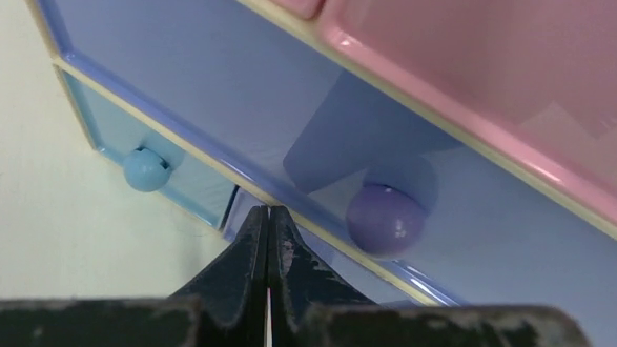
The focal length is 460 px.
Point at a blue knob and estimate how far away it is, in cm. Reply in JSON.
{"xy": [145, 169], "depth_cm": 18.5}
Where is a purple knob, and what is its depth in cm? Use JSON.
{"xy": [387, 217], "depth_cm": 11.5}
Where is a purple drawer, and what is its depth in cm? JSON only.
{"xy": [223, 63], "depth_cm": 10.8}
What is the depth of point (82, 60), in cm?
15.0
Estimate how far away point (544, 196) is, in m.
0.088
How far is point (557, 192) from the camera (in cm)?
8.0
